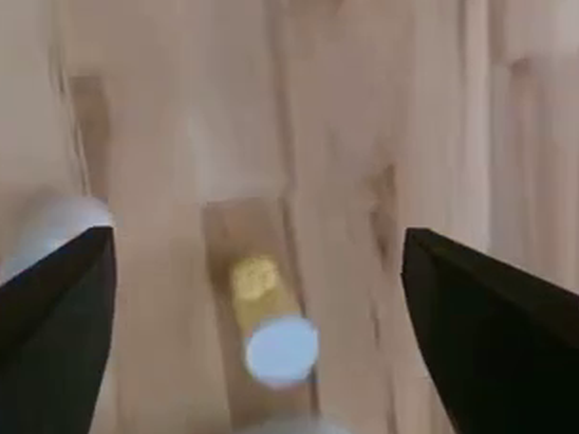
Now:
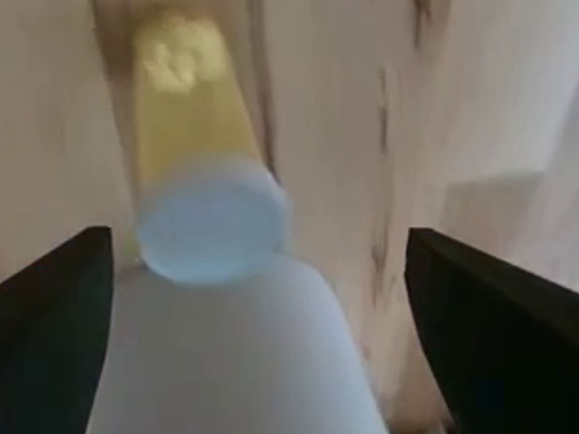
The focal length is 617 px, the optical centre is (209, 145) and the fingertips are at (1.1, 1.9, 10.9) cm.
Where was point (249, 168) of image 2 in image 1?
[296, 320]
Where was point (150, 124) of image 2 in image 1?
[238, 317]
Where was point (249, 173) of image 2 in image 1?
[296, 322]
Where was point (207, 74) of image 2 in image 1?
[269, 286]
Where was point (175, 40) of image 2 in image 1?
[251, 269]
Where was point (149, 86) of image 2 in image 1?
[238, 296]
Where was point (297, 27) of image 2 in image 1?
[316, 263]
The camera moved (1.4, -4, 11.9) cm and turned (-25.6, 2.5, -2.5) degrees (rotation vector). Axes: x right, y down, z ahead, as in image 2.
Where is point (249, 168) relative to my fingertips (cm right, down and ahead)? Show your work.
Match in image 1: (296, 320)
Lens distortion: small
Corrected for the turn = (296, 320) rotated by (25.6, -2.5, 2.5) degrees = (265, 42)
Disparity in y = 42 - 168 = -126 px
Pixels from centre = 42 - 145 = -103 px
Depth = (focal length * move down - pixels from centre * move ahead) / disparity = (617 * (-4) - (-103) * 11.9) / (-126) = (-2468 - (-1225.7)) / (-126) = -1242.3 / (-126) = 9.9 cm
Right of the camera = (x - centre x) * depth / focal length = (249 - 209) * 9.9 / 617 = 0.6 cm
Down from the camera = (y - centre y) * depth / focal length = (168 - 145) * 9.9 / 617 = 0.4 cm
Offset = (right, down, depth) - fingertips = (0.6, 0.4, 9.9) - (1.1, 1.9, 10.9) = (-0.5, -1.5, -1.0) cm
Would closing now pinch that exact spot? maybe
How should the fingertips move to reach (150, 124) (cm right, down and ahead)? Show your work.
Match in image 1: (238, 317)
Lens distortion: small
Corrected for the turn = (238, 317) rotated by (25.6, -2.5, 2.5) degrees = (209, 36)
Disparity in y = 36 - 124 = -88 px
Pixels from centre = 36 - 145 = -109 px
Depth = (focal length * move down - pixels from centre * move ahead) / disparity = (617 * (-4) - (-109) * 11.9) / (-88) = (-2468 - (-1297.1)) / (-88) = -1170.9 / (-88) = 13.3 cm
Right of the camera = (x - centre x) * depth / focal length = (150 - 209) * 13.3 / 617 = -1.3 cm
Down from the camera = (y - centre y) * depth / focal length = (124 - 145) * 13.3 / 617 = -0.5 cm
Offset = (right, down, depth) - fingertips = (-1.3, -0.5, 13.3) - (1.1, 1.9, 10.9) = (-2.4, -2.4, 2.4) cm
Would closing now pinch that exact spot? no
